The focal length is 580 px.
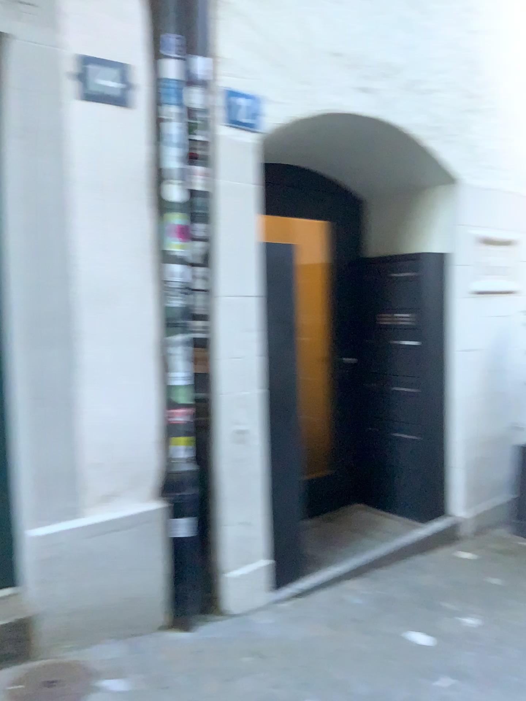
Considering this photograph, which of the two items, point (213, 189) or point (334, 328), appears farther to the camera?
point (334, 328)

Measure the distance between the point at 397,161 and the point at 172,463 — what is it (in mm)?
2259

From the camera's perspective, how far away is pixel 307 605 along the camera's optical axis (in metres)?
2.72

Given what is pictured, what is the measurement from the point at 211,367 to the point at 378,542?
1.63m

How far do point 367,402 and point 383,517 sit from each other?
762 millimetres

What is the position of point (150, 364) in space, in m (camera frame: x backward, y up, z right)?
(-2.37, -0.09, -0.45)

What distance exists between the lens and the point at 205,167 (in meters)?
2.59

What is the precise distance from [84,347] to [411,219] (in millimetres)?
2467

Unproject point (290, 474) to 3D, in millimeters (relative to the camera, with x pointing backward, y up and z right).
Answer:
(-2834, -635, 138)

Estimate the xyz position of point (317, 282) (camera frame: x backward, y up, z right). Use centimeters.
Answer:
(-300, 31, 29)

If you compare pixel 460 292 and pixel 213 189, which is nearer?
pixel 213 189

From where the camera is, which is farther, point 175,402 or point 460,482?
point 460,482

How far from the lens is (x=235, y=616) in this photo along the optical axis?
259 cm

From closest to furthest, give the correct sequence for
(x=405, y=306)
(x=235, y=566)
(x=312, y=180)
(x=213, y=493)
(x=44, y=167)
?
(x=44, y=167), (x=213, y=493), (x=235, y=566), (x=312, y=180), (x=405, y=306)

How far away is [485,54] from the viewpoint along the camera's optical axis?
352 cm

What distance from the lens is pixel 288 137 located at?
10.5ft

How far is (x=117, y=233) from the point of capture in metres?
2.25

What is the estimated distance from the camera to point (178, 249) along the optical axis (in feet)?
8.24

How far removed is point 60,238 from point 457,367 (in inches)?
100

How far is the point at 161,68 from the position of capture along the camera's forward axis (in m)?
2.42

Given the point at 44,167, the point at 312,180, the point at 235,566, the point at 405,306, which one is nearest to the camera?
the point at 44,167

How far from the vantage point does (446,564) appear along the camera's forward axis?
3352 millimetres

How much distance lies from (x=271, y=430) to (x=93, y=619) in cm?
106
